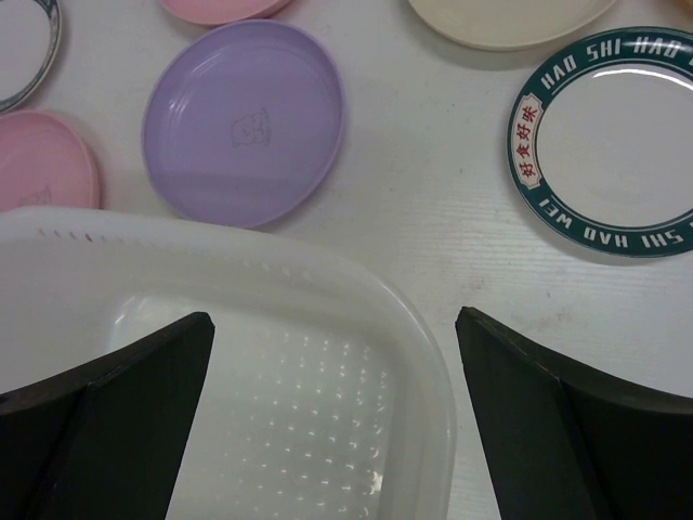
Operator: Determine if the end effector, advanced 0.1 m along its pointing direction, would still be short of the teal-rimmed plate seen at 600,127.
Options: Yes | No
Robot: Yes
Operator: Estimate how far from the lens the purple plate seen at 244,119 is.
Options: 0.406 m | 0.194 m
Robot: 0.406 m
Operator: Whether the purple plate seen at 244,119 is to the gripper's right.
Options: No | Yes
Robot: No
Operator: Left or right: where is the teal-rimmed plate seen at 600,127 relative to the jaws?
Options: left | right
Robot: right
